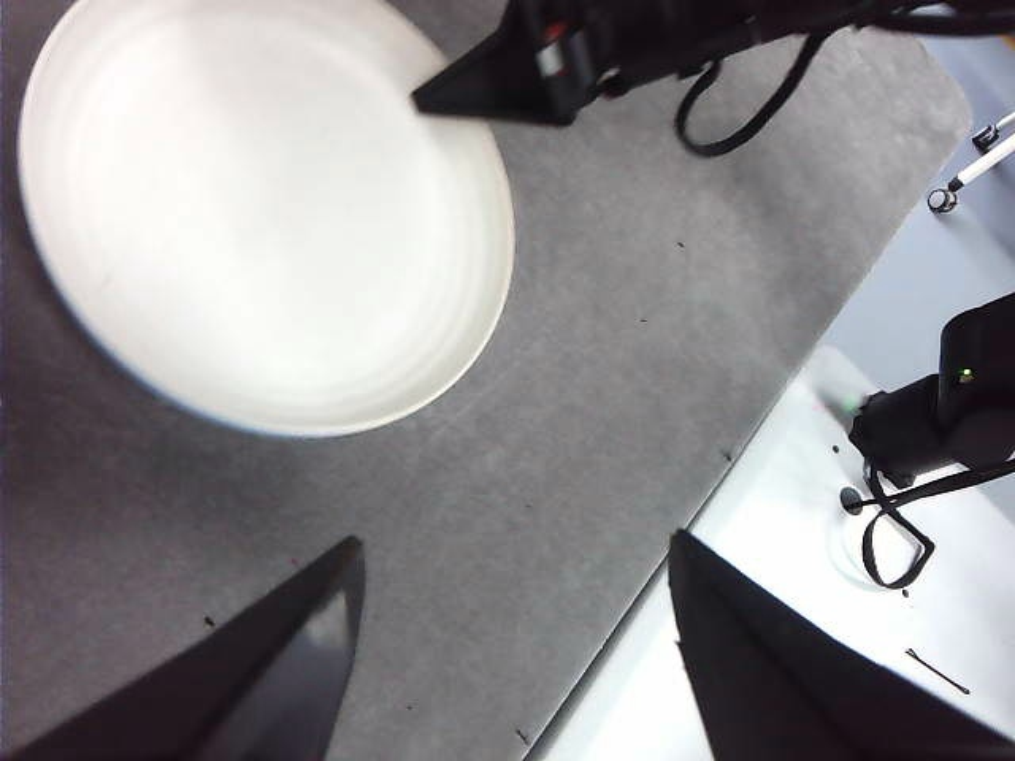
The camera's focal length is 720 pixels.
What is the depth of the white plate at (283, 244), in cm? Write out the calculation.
Real size: about 20.1 cm
Opposite edges: (29, 217), (511, 217)
Size in pixels = 511 - 29 = 482 px
Depth = focal length * real size / size in pixels = 720 * 20.1 / 482 = 30.0 cm
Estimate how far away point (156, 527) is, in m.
0.32
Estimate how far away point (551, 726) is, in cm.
36.1
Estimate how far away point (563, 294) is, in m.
0.47
